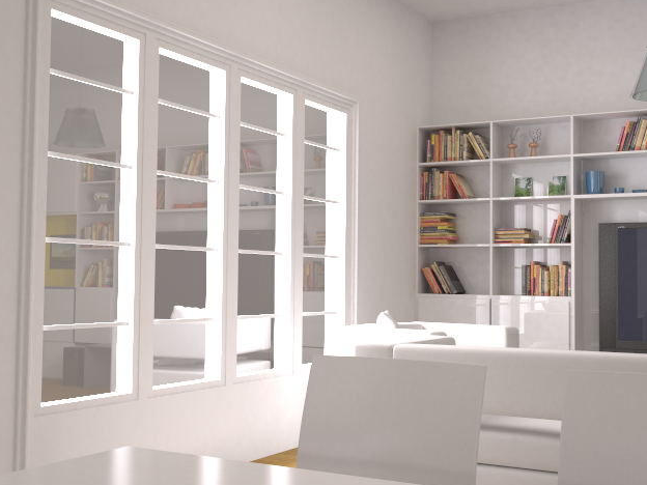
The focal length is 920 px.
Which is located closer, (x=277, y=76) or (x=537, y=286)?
(x=277, y=76)

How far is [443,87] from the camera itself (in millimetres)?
8391

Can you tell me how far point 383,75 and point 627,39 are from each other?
205cm

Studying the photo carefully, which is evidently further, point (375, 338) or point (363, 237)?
point (363, 237)

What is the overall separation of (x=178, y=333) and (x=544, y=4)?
4626mm

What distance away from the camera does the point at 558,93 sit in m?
7.89

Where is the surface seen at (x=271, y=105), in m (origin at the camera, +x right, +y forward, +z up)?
(-0.35, 6.03, 0.90)

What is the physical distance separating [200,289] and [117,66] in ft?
4.53

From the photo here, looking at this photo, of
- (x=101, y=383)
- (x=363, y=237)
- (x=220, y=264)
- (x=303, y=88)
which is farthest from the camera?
(x=363, y=237)

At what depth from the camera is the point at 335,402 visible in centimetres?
237

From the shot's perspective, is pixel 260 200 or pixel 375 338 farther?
pixel 260 200

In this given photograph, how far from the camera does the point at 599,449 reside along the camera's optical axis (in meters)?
2.04

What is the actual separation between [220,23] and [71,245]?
1.79 metres

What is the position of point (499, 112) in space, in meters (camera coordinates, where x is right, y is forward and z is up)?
(1.54, 8.13, 1.15)

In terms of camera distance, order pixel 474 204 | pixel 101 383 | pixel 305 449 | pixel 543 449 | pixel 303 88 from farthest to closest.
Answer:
pixel 474 204, pixel 303 88, pixel 101 383, pixel 543 449, pixel 305 449

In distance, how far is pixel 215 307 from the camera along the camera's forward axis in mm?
5449

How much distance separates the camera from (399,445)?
227cm

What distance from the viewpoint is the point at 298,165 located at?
6.24 metres

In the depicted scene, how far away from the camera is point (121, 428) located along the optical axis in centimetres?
464

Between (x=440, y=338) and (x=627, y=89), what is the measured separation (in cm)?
406

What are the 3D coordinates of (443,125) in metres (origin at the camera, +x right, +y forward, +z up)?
(1.03, 7.98, 1.01)

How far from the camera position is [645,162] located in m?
7.45

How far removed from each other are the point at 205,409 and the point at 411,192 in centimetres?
335
